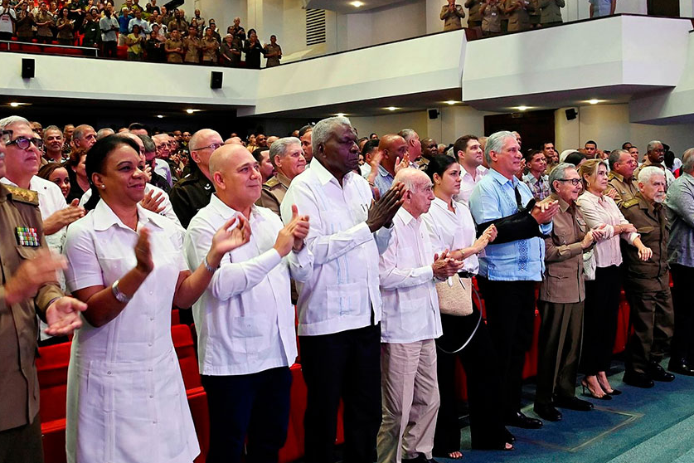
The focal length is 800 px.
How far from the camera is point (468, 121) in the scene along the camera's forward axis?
55.0 ft

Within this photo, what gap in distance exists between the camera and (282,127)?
18.5 metres

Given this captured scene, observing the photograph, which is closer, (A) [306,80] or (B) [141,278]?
(B) [141,278]

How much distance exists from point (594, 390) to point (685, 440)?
1.37 metres

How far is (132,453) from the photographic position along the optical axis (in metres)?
2.46

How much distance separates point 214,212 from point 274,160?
229 cm

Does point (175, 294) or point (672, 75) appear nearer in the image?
point (175, 294)

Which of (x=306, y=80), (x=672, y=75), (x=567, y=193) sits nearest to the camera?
(x=567, y=193)

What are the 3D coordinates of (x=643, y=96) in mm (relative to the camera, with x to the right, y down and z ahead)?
(4865, -2206, 13132)

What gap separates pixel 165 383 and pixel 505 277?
2.19m

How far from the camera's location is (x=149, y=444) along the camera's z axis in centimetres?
249

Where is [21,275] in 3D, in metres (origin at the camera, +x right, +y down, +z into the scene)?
(-0.80, 0.11, 1.98)

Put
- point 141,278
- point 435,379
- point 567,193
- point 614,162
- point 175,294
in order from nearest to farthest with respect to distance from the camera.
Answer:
point 141,278
point 175,294
point 435,379
point 567,193
point 614,162

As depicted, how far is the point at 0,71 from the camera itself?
1406cm

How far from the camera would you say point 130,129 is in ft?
21.3

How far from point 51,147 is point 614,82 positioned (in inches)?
340

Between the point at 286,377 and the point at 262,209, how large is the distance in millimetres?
640

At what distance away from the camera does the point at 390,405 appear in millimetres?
3542

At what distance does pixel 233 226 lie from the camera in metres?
2.61

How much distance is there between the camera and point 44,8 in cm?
1506

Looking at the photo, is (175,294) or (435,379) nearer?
(175,294)

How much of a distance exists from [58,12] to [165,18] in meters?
2.25

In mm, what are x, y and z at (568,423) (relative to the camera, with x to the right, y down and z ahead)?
(1281, 1110, 4583)
